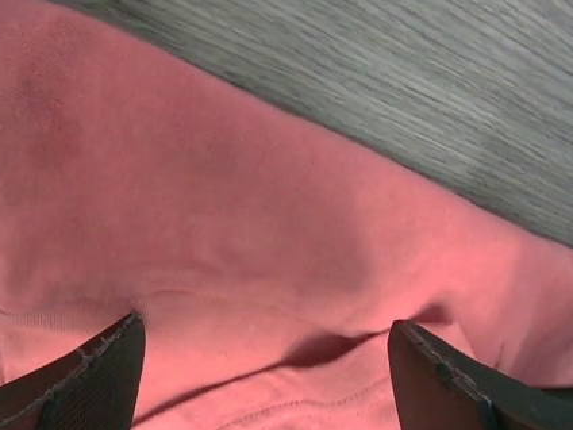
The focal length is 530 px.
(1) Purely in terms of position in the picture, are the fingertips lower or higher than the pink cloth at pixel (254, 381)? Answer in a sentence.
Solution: In the picture, the fingertips appear higher than the pink cloth at pixel (254, 381).
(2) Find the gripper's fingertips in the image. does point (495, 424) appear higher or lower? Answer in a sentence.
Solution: In the image, point (495, 424) appears lower than the gripper's fingertips.
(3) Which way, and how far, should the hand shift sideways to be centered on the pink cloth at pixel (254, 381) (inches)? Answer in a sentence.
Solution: Relative to the jaws, the side-to-side position of the pink cloth at pixel (254, 381) is 0.2 inches to the left.
